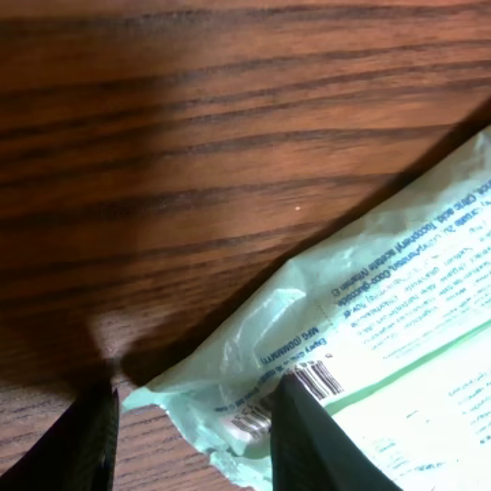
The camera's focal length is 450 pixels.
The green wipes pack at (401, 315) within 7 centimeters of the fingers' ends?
yes
